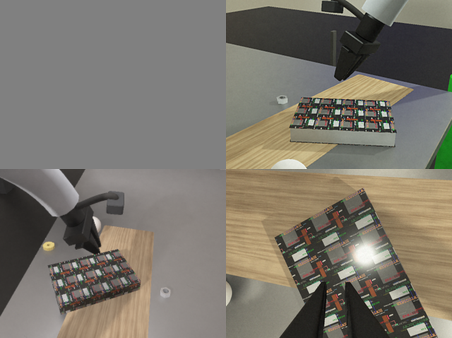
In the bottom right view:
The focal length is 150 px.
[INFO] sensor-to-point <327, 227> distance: 22.4 cm
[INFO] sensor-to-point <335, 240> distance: 22.2 cm
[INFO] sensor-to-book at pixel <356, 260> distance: 21.7 cm
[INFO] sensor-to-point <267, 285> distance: 28.8 cm
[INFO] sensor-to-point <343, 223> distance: 21.9 cm
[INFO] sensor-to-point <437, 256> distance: 22.9 cm
